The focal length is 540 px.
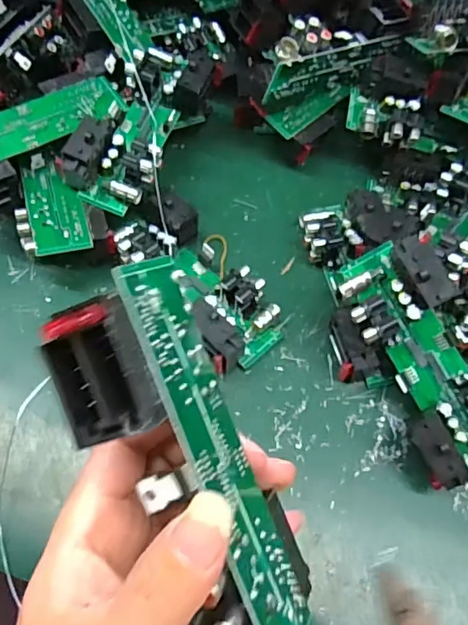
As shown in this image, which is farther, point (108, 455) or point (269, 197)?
point (269, 197)

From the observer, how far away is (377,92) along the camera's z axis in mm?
408

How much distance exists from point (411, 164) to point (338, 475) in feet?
0.781

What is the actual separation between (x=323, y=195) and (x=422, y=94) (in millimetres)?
102

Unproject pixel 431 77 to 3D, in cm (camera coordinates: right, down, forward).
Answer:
(14.3, -17.1, 38.7)

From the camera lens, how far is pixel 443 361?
325 mm

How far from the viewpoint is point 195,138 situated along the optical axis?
0.451m

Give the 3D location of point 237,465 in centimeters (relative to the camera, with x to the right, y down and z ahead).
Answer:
(0.1, 5.4, 18.9)

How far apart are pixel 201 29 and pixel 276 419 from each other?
0.340 meters

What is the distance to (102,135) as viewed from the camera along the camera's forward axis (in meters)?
0.357

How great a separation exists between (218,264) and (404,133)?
166 millimetres

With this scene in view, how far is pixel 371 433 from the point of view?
334mm

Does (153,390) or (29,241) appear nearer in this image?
(153,390)

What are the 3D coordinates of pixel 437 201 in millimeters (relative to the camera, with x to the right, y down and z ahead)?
(148, -81, 389)

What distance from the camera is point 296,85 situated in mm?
388

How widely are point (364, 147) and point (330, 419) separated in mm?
237

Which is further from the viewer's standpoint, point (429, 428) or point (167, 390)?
point (429, 428)

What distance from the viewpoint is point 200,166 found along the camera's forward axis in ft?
1.415

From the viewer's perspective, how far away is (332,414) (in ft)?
1.112

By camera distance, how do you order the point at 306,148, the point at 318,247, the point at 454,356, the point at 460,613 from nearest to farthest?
the point at 460,613 < the point at 454,356 < the point at 318,247 < the point at 306,148

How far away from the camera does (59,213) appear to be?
362 millimetres

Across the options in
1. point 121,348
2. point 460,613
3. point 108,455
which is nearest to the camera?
point 121,348

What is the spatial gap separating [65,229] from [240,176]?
149 millimetres
